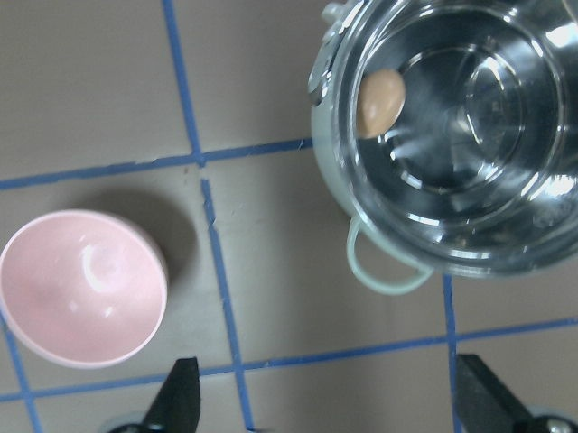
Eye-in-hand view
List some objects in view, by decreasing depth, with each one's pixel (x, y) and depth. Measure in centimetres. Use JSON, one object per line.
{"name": "pink bowl", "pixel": [79, 289], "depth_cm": 43.2}
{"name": "metal pot", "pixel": [476, 176], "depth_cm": 39.0}
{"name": "brown egg", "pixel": [382, 93], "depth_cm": 33.6}

